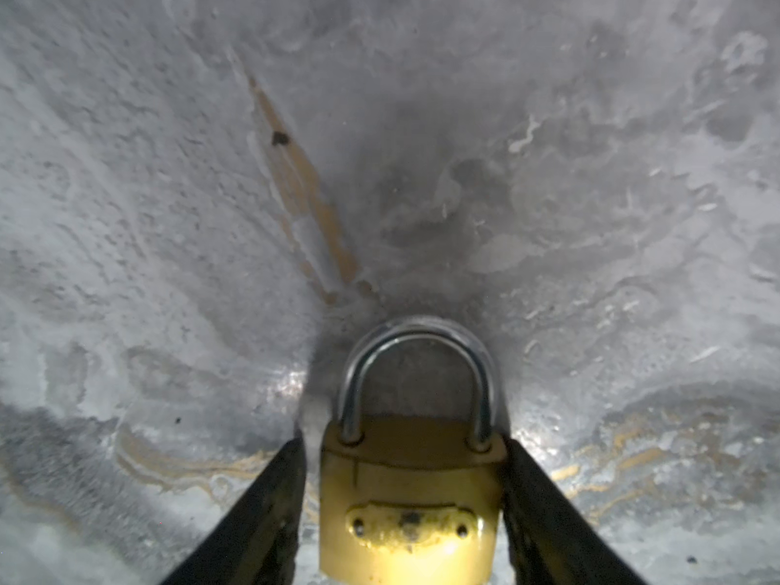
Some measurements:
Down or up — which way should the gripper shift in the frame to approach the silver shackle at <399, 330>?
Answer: up
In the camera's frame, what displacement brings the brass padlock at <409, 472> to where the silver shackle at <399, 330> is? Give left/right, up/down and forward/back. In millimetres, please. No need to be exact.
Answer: left 2 / up 31 / forward 6
